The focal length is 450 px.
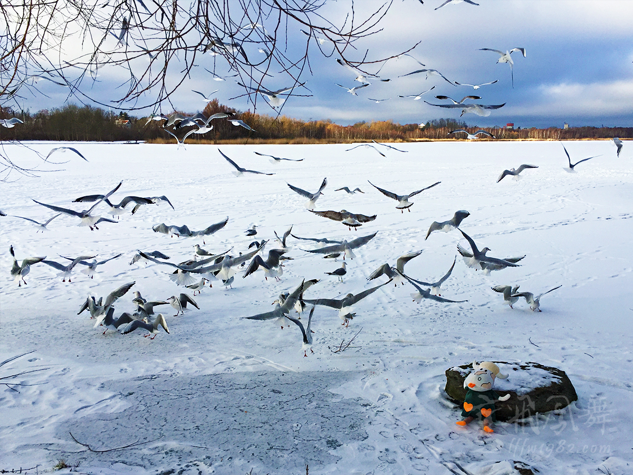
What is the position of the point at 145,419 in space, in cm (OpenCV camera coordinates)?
(-135, 143, 356)

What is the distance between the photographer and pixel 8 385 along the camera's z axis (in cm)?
398

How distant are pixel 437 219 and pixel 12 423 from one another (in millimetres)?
8840

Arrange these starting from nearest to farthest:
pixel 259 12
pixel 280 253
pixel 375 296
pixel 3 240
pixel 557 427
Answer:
1. pixel 259 12
2. pixel 557 427
3. pixel 280 253
4. pixel 375 296
5. pixel 3 240

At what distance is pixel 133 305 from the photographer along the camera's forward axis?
19.5 ft

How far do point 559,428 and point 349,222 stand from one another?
3.11 m

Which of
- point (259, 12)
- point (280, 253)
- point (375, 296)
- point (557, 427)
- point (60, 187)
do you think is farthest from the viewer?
point (60, 187)

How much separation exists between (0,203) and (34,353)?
9.17 m

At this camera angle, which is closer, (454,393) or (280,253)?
(454,393)

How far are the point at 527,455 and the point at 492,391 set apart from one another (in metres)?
0.47

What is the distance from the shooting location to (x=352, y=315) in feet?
16.8

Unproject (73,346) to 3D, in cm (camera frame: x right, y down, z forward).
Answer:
(-258, 116, 480)

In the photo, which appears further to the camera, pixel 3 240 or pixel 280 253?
pixel 3 240

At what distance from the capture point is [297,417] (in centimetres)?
355

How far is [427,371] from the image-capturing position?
4199 mm

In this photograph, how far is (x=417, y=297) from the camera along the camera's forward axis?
538cm

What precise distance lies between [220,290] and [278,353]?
7.01 feet

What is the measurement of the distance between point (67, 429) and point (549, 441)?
3.56 metres

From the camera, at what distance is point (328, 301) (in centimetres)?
424

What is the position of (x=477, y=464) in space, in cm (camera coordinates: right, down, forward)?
(105, 149, 296)

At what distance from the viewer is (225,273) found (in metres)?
5.09

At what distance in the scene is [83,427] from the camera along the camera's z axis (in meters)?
3.46

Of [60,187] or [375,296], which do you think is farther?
[60,187]
